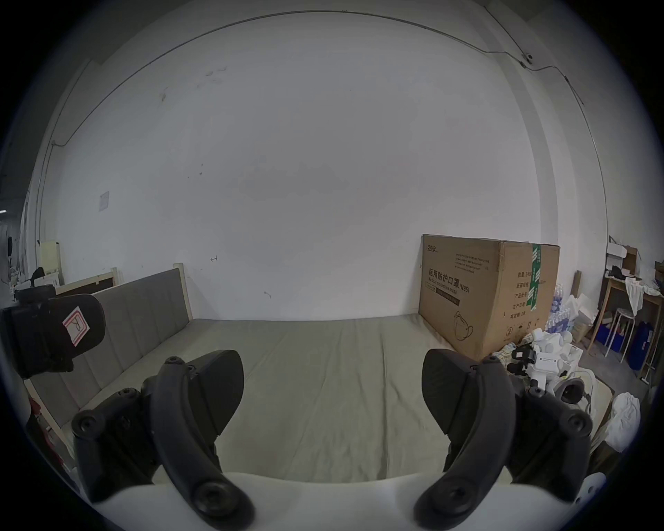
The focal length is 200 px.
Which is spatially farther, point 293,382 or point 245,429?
point 293,382

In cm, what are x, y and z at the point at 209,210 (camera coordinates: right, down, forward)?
(-73.2, -33.0, 99.8)

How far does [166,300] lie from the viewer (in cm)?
84.1

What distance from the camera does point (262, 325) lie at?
1047 mm

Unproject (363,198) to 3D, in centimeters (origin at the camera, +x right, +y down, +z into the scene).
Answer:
(17.4, -37.2, 102.9)

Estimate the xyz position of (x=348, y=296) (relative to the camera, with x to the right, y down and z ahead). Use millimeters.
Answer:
(97, 175, 1116)

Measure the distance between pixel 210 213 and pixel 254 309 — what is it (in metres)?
0.640

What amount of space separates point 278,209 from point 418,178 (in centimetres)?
82.7

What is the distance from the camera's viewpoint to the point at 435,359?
91 mm

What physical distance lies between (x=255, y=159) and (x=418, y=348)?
1285mm

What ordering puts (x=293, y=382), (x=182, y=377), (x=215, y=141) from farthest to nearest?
(x=215, y=141)
(x=293, y=382)
(x=182, y=377)

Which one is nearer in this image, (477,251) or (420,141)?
(477,251)

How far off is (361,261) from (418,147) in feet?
2.597

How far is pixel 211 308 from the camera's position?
1097 mm

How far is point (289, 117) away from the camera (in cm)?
92.6

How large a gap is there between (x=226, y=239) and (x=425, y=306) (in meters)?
1.233

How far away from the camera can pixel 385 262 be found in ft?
3.592

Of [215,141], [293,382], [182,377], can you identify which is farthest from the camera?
[215,141]

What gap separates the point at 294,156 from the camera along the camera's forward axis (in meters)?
0.972

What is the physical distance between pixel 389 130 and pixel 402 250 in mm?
727

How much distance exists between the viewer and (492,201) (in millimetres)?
1041

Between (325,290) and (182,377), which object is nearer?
(182,377)

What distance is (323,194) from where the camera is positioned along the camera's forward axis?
101.7 centimetres
